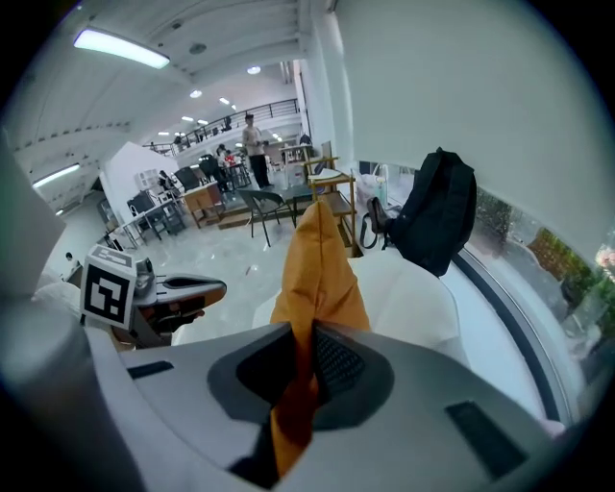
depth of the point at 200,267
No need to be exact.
About 147 cm from the camera.
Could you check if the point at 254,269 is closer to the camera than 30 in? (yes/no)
No.
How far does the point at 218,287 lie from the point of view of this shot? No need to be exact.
Around 20 cm.
